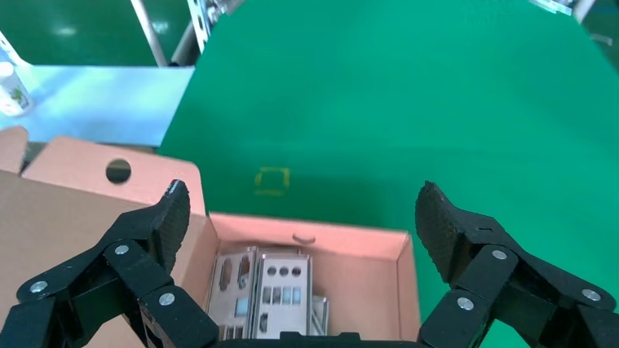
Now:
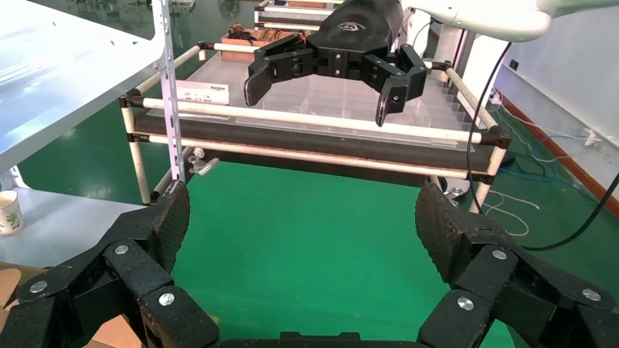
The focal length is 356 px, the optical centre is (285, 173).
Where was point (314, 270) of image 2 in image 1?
[400, 104]
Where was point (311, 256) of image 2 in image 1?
[393, 88]
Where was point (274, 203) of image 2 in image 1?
[330, 33]
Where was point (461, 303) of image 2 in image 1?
on the gripper
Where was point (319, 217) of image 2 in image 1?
[392, 43]
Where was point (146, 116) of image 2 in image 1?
out of view
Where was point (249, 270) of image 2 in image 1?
[317, 111]
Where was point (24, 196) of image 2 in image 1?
[25, 73]
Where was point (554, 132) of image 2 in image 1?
out of view
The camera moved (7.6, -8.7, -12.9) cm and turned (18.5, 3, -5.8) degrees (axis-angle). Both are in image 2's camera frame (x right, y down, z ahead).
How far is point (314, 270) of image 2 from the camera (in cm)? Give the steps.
Match in image 1: (400, 104)
Lens distortion: small
With the camera's turn undone = (400, 104) rotated by (-18.5, -3, 5.8) degrees = (380, 231)
Disparity in x = 380 - 314 = 66 px
Pixels from centre = 380 - 285 = 95 px
Depth = (focal length * move right - pixels from centre * move ahead) / disparity = (356 * 7.6 - 95 * (-12.9)) / 66 = (2705.6 - (-1225.5)) / 66 = 3931.1 / 66 = 59.6 cm
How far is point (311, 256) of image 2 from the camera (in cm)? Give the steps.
Match in image 1: (393, 88)
Lens distortion: small
With the camera's turn undone = (393, 88) rotated by (-18.5, -3, 5.8) degrees = (373, 215)
Disparity in x = 373 - 311 = 62 px
Pixels from centre = 373 - 285 = 88 px
Depth = (focal length * move right - pixels from centre * move ahead) / disparity = (356 * 7.6 - 88 * (-12.9)) / 62 = (2705.6 - (-1135.2)) / 62 = 3840.8 / 62 = 61.9 cm
